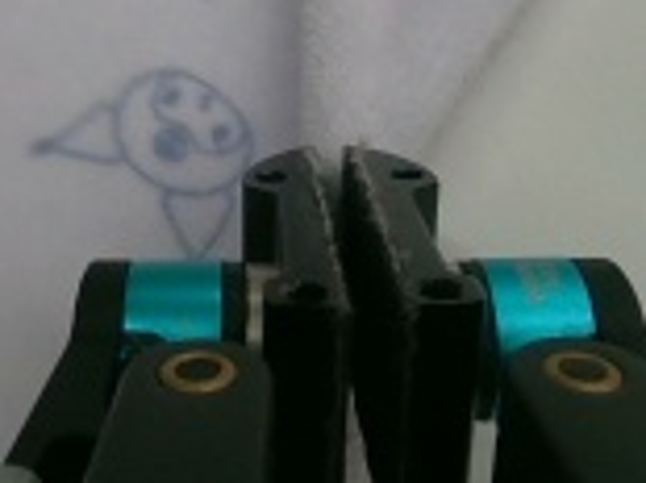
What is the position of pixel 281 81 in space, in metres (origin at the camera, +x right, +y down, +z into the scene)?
(-0.006, -0.024, 0.133)

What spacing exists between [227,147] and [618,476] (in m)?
0.078

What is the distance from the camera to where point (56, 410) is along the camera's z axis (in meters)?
0.073

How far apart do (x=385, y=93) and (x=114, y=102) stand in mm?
39

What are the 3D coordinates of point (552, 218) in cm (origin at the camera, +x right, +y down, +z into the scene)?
(3.5, -0.4, 14.3)

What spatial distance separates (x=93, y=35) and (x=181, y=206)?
0.111 feet

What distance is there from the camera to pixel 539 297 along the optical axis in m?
0.084

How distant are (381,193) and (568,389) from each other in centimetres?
3.2

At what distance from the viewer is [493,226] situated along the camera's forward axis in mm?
138

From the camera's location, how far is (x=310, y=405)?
0.082 metres

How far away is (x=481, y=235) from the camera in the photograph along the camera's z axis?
137 mm

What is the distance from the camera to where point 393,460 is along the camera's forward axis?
0.279 feet

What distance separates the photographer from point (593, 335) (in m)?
0.083

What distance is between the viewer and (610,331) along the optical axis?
8.3 centimetres

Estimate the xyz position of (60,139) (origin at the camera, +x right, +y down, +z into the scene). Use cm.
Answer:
(-3.8, -1.5, 12.6)

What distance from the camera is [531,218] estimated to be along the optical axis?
0.459ft
